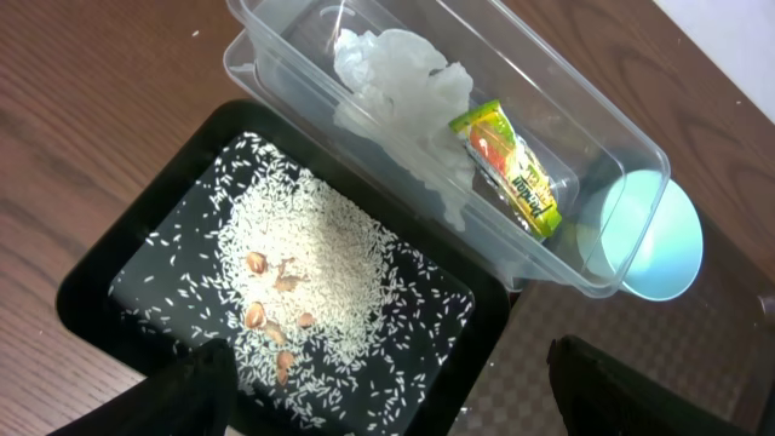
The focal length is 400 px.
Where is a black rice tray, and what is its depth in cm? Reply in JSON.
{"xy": [380, 327], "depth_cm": 32.3}
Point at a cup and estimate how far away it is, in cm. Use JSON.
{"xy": [660, 276], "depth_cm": 37.4}
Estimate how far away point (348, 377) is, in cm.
31.0
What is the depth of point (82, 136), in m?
0.28
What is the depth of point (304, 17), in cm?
33.2
